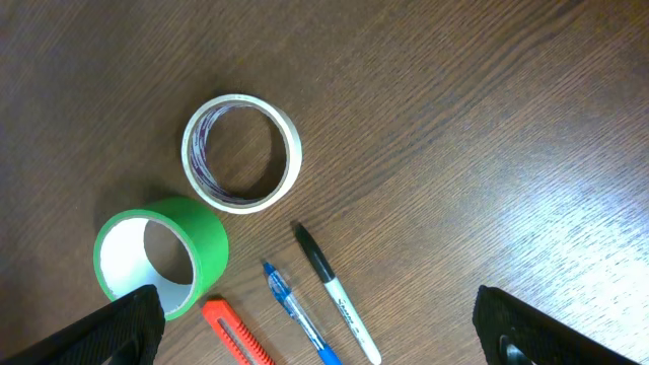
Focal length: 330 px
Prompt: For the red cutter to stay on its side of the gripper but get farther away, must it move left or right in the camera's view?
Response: left

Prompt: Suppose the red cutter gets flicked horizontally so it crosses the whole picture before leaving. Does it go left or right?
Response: right

